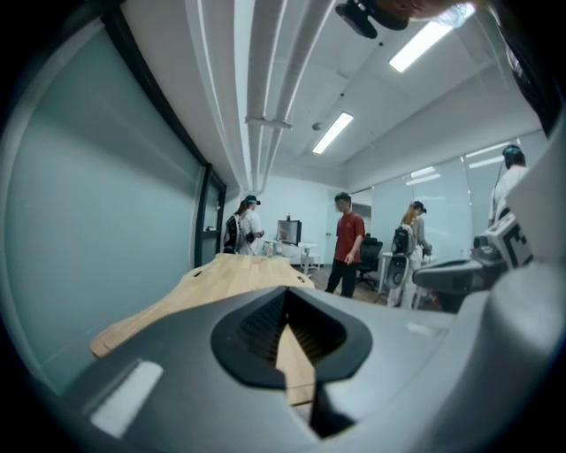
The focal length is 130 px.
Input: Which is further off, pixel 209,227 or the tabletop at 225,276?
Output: I think pixel 209,227.
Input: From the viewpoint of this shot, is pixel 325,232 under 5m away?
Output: Yes.
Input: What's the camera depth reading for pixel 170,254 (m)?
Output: About 0.94m.
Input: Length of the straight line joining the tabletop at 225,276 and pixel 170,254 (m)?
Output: Roughly 0.65m.
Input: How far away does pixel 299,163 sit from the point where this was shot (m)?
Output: 3.82m or so.
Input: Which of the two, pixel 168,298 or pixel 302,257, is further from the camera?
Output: Pixel 302,257 is further.
